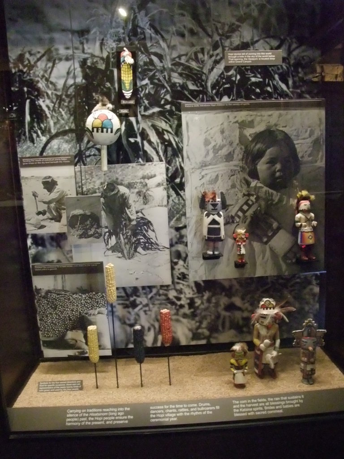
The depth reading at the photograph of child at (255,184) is 261 centimetres.
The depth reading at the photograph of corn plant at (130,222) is 262 centimetres.
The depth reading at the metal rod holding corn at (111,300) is 248 centimetres.
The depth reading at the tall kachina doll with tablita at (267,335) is 251 centimetres.
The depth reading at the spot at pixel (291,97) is 257 centimetres.
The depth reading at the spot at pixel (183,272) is 267 centimetres.
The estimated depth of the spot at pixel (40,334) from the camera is 267 centimetres.
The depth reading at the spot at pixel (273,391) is 241 centimetres.
